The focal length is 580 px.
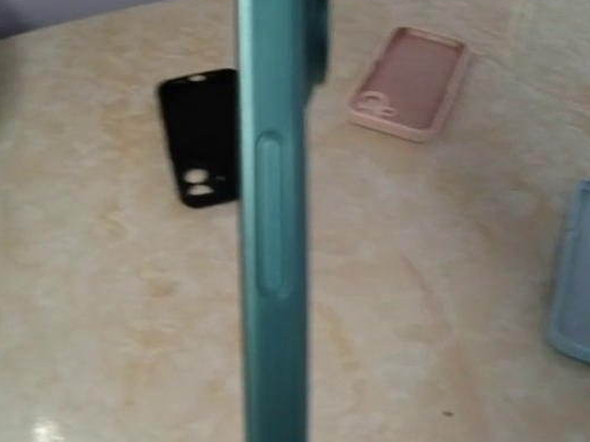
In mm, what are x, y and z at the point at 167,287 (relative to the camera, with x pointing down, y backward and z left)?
(42, -363, 81)

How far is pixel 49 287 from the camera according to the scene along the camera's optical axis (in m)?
0.364

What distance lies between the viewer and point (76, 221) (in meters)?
0.403

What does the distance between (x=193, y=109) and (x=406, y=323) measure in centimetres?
25.2

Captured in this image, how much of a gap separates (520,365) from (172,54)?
0.413 m

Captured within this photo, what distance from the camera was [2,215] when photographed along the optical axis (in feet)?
1.342

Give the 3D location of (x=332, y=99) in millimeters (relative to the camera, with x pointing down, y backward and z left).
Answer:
(-103, -490, -32)

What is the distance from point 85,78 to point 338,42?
0.797ft

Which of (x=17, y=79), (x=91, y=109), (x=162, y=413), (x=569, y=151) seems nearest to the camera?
(x=162, y=413)

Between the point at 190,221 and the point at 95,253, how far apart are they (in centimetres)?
6.9

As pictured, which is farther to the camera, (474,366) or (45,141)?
(45,141)

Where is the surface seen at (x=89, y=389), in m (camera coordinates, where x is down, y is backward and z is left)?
(0.097, -0.316, 0.118)

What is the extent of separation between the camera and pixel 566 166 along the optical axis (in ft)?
1.419

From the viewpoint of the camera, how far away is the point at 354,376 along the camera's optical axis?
32.1 centimetres

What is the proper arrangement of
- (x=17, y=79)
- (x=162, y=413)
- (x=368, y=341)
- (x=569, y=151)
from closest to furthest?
1. (x=162, y=413)
2. (x=368, y=341)
3. (x=569, y=151)
4. (x=17, y=79)

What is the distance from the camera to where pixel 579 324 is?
0.337m

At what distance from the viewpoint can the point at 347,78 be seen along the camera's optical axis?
0.509m

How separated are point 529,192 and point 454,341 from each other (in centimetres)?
14.4

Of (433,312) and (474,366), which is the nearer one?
(474,366)

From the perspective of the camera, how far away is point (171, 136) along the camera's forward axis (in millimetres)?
453

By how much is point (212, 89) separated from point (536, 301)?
0.309m

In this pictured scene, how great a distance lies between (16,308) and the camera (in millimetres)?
353

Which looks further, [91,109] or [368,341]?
[91,109]
